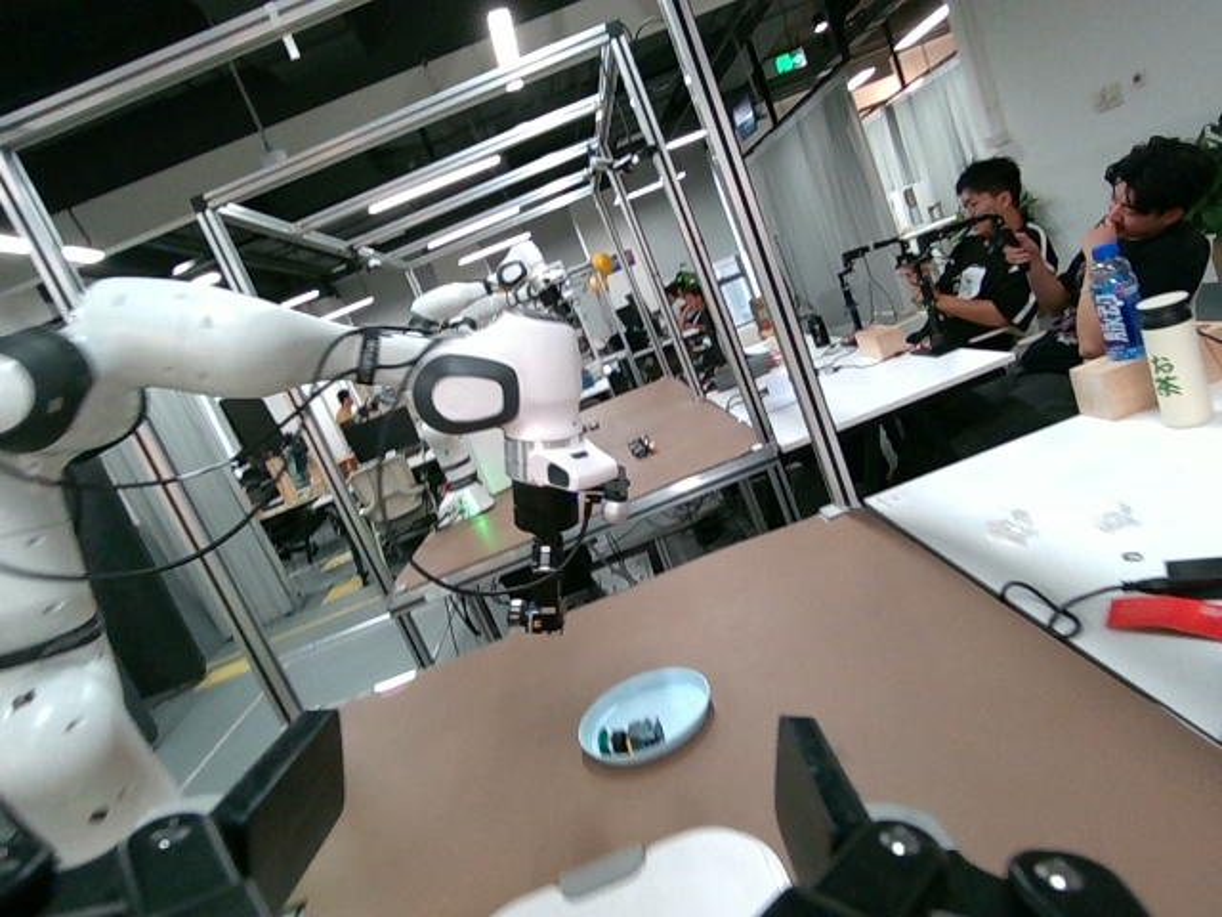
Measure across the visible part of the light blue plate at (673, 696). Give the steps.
Actual size ~ 18.4 cm
Edge pixels: (582, 749), (709, 685)
Size in pixels = sqrt((709 - 582)**2 + (749 - 685)**2) = 142 px
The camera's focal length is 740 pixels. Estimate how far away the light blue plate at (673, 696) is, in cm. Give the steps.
Depth = focal length * actual size / size in pixels = 740 * 18.4 / 142 = 95.9 cm
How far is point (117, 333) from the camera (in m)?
0.657
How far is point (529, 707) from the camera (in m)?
1.142
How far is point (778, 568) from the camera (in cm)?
127.9
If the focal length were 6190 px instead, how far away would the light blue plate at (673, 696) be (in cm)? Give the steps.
Depth = focal length * actual size / size in pixels = 6190 * 18.4 / 142 = 802.1 cm
